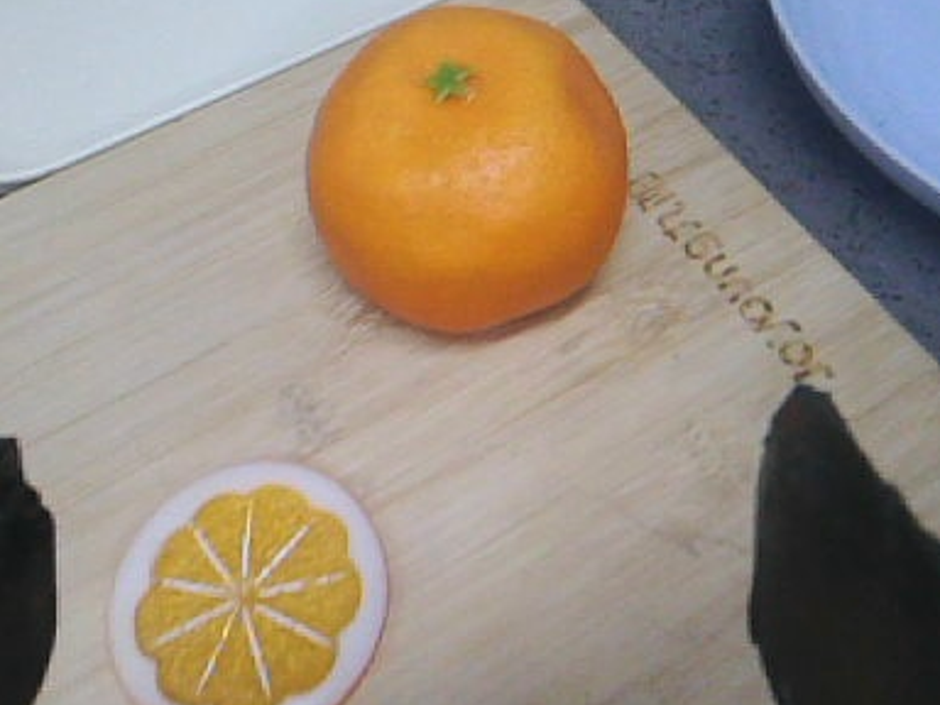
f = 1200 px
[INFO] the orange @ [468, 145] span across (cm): 7.1
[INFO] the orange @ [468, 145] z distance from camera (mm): 256
